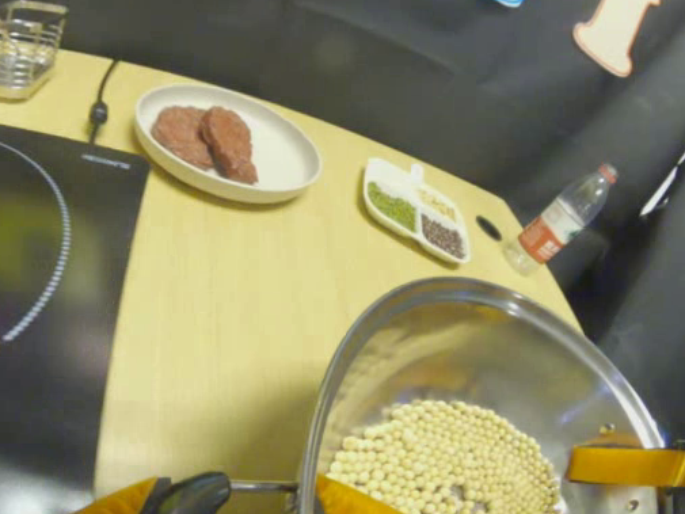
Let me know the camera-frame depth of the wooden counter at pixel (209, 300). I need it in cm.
29.6 cm

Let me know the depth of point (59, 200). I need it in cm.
22.3 cm

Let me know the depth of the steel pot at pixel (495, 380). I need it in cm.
26.6 cm

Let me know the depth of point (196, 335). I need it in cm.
26.7 cm

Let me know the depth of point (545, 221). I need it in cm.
61.4 cm

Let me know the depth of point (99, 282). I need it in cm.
20.2 cm

